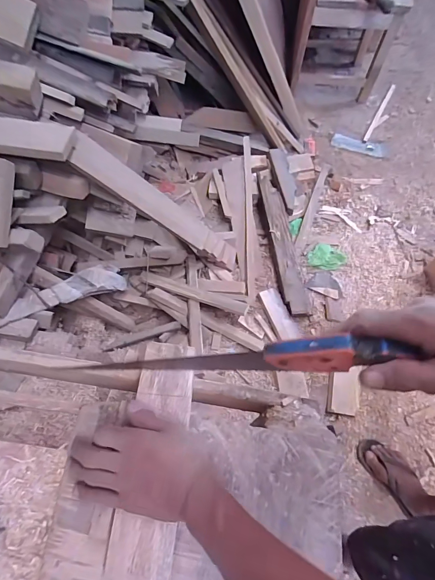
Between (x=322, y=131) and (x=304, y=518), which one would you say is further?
(x=322, y=131)

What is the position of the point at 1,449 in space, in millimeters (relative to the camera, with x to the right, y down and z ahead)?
(-302, 224, 467)

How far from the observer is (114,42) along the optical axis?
100.9 cm

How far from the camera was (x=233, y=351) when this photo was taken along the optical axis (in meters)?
1.119

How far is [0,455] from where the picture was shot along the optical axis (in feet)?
1.515

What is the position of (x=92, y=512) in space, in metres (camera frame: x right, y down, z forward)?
(-0.151, 0.270, 0.402)

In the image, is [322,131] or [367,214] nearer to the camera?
[367,214]

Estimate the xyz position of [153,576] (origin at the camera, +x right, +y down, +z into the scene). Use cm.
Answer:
(-7.0, 31.6, 36.3)

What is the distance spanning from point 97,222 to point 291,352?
96.3 centimetres

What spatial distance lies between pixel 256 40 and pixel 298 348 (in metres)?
1.434

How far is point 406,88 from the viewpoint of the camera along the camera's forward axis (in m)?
2.077

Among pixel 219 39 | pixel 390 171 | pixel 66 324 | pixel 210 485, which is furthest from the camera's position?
pixel 390 171

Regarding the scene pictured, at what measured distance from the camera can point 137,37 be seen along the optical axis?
1.047 m

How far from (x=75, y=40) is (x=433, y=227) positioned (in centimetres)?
161.8

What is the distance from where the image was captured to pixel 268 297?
1.219m

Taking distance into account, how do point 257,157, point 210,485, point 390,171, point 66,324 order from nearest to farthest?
1. point 210,485
2. point 66,324
3. point 257,157
4. point 390,171

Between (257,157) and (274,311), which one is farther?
(257,157)

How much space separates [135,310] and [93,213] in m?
0.370

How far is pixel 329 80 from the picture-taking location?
1.911 metres

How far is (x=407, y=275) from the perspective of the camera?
4.666ft

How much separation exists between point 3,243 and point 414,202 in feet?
5.715

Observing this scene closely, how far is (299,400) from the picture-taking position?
1.767 feet

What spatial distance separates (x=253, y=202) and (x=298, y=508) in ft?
3.928
